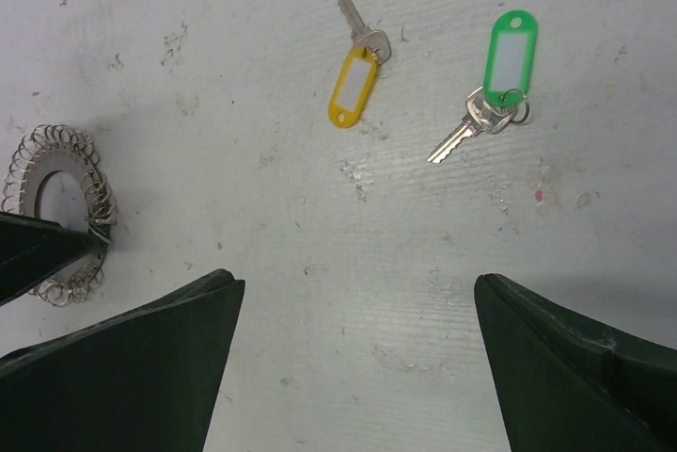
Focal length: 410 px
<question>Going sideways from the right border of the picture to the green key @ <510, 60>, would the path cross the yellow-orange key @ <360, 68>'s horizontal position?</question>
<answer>No</answer>
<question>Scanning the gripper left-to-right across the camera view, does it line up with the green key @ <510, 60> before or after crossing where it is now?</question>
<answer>After</answer>
